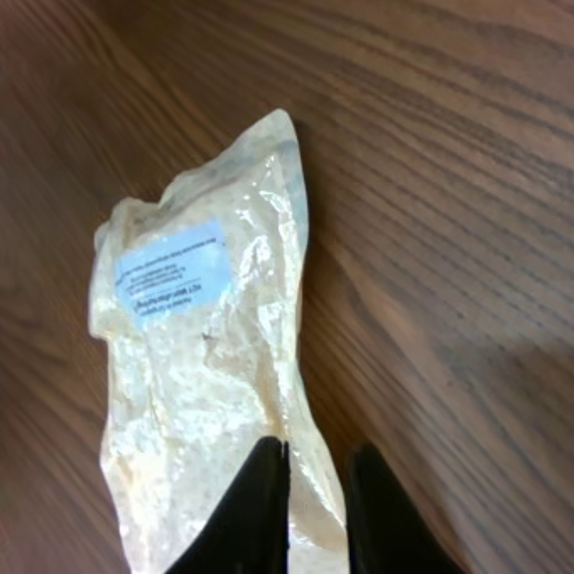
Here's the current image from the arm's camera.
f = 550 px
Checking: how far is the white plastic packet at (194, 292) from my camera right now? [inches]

~9.1 inches.

